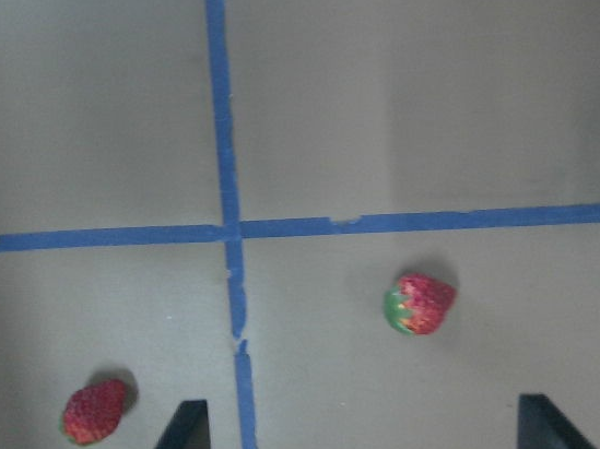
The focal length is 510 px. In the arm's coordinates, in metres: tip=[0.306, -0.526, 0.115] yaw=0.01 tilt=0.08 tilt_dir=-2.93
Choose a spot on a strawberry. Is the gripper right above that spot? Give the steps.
Strawberry: at (415, 306)
Spot straight below the gripper: (363, 304)
Offset right in the picture ≈ 0.026 m
Offset up in the picture ≈ 0.007 m
Picture right, in the arm's axes = (cos(yaw), sin(yaw)) = (cos(0.01), sin(0.01)) = (1.000, 0.010)
Picture up, in the arm's axes = (-sin(yaw), cos(yaw)) = (-0.010, 1.000)
Move = offset right * picture right + offset up * picture up = 0.026 * (1.000, 0.010) + 0.007 * (-0.010, 1.000) = (0.026, 0.007) m
New position = tip + move = (0.306, -0.526) + (0.026, 0.007) = (0.332, -0.519) m
Length of the move = sqrt(0.026^2 + 0.007^2) = 0.027 m
Lined up (within 0.02 m)? 0.027 >= 0.02, so no
